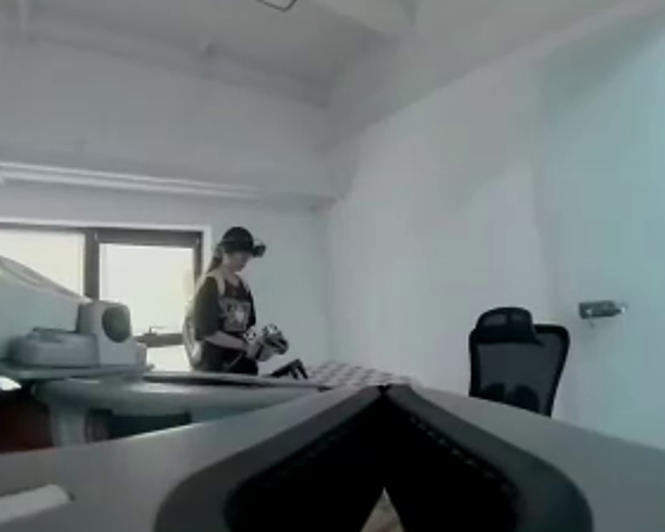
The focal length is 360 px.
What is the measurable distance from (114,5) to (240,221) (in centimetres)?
206.3

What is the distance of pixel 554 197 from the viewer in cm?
161.1

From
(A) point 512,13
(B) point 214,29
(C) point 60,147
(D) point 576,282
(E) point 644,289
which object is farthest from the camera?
(B) point 214,29

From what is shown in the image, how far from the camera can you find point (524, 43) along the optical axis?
66.02 inches

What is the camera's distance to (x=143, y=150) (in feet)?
8.142

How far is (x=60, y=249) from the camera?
2599 millimetres

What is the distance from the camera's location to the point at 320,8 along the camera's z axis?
2.399 metres

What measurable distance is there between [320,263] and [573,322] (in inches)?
94.67

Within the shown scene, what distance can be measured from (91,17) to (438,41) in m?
2.770

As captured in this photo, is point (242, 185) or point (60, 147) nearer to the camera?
point (60, 147)

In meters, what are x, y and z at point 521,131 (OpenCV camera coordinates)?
(1.076, -0.759, 1.745)

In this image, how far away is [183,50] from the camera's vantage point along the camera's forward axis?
2674 mm

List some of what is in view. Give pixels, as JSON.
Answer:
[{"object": "person", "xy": [223, 308]}]

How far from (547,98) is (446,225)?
3.346 feet

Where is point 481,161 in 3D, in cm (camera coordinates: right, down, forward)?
(91.1, -63.1, 198.7)

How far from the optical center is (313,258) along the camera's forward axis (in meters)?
3.505

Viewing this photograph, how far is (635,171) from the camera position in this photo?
1255mm

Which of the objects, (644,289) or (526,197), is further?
(526,197)
